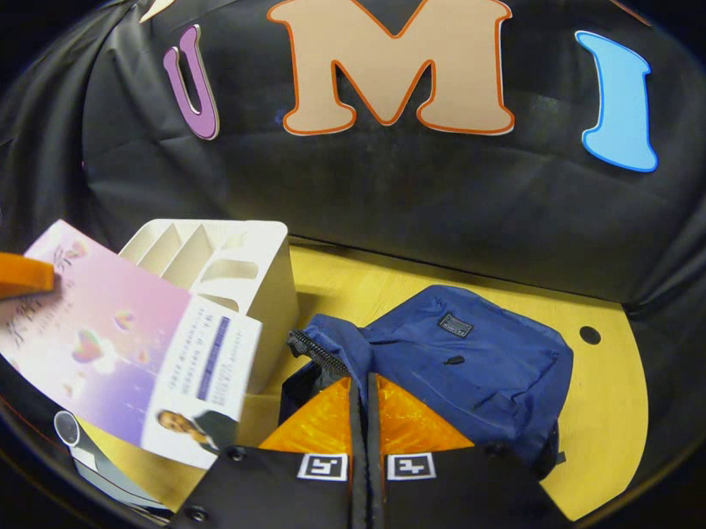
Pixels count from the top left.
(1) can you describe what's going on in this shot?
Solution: a gripper with orange fingertips is reaching toward a blue fabric bag on a yellow wood-look table, with a white divided organizer beside it. at the left, another orange finger is by a pink and purple printed booklet or sheet with hearts and a person's photo on it. behind it all is a black cloth backdrop with big colorful letters, including u, m and i.
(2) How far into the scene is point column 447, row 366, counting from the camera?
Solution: It's roughly 34 cm from the lens.
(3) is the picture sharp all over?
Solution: not quite, it's reasonably clear overall but a bit soft, especially the small print at the left.
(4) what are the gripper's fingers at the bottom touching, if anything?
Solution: the two orange-tipped fingers look closed on the edge of the blue bag, near its zipper.
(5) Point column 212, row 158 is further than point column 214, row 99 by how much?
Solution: Roughly 12 cm.
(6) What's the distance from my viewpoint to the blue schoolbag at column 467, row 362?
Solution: The depth is 34 cm.
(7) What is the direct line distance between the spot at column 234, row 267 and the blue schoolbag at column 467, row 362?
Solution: ~36 cm
